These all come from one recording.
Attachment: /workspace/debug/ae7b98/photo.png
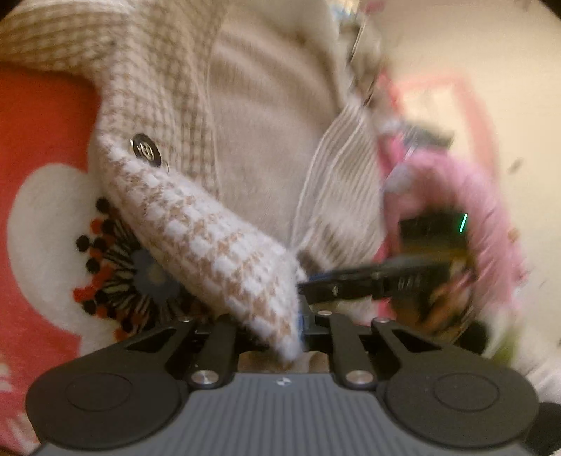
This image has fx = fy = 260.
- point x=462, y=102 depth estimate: 107.5cm
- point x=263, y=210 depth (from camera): 23.8cm
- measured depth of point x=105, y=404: 4.0cm
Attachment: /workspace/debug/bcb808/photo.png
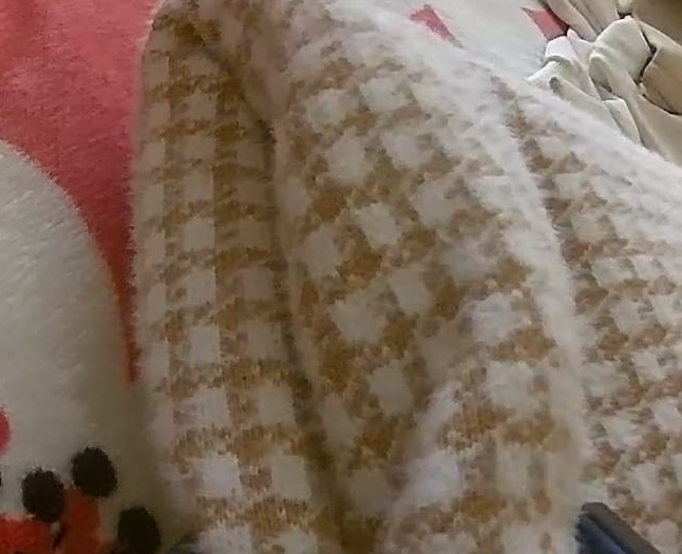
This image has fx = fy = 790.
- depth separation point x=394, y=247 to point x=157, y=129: 2.9cm
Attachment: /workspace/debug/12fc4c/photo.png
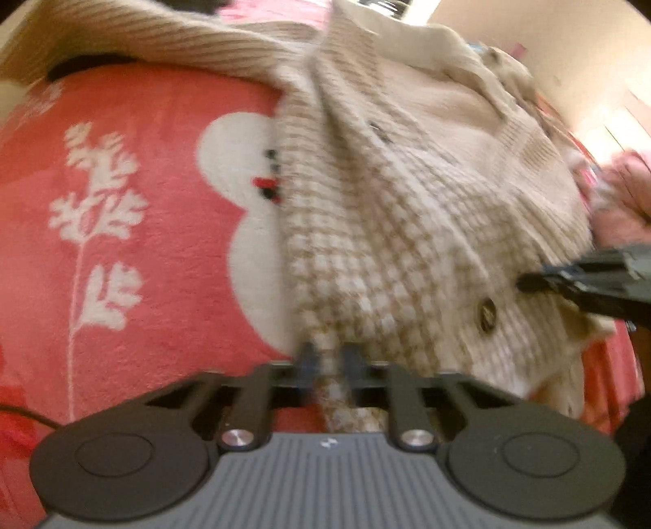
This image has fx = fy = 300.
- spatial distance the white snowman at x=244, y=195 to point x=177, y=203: 4.8cm
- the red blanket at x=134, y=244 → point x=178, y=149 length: 9.2cm
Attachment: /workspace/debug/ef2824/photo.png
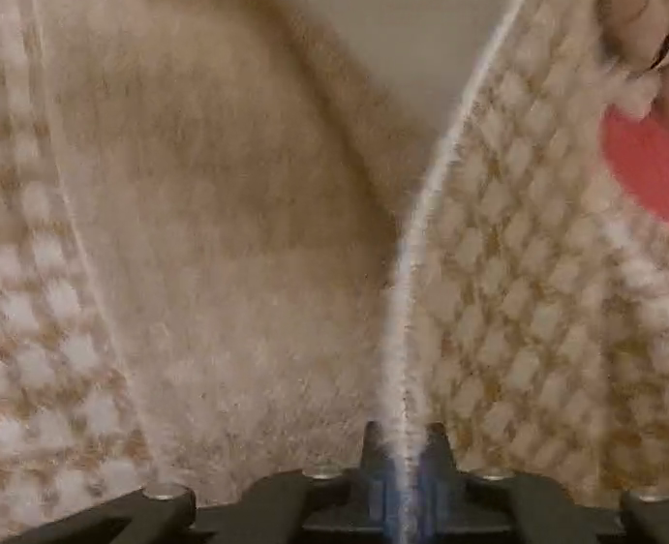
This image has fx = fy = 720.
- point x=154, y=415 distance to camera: 15.1cm
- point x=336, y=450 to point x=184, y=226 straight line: 6.7cm
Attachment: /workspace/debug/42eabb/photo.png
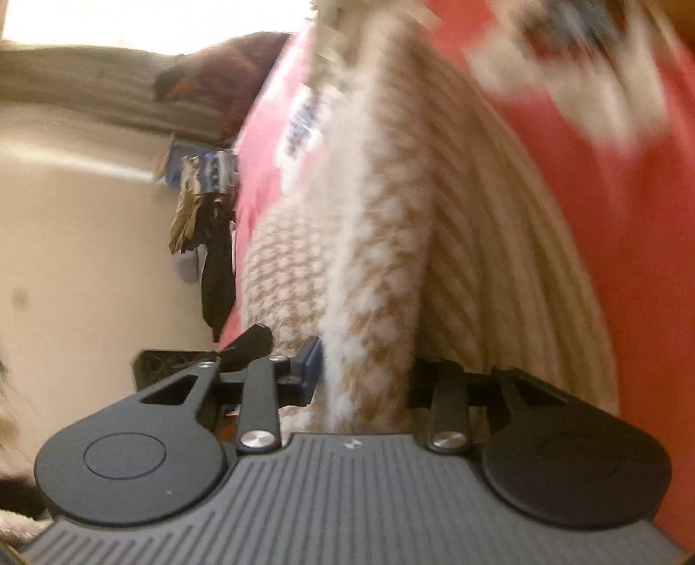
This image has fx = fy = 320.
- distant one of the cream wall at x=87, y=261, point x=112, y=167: point x=112, y=167
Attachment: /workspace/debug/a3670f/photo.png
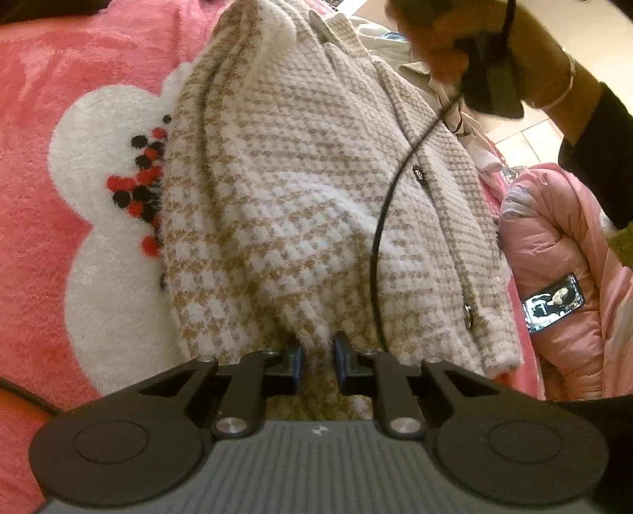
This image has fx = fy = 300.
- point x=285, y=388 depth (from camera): 8.9cm
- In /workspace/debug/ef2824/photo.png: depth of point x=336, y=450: 17.3cm
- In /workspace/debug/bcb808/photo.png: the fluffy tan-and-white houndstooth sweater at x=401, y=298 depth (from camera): 12.4cm
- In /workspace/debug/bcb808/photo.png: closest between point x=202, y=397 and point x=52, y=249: point x=202, y=397
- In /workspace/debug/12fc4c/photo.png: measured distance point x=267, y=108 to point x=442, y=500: 31.1cm
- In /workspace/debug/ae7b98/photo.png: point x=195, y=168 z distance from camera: 18.2cm
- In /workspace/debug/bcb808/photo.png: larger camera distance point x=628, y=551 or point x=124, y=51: point x=124, y=51
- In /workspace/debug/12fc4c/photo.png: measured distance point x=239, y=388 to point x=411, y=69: 56.1cm
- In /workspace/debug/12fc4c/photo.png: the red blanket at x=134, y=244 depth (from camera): 15.6cm
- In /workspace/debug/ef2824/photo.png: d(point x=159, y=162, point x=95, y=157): 1.7cm
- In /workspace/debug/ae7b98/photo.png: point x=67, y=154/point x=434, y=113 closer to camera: point x=67, y=154
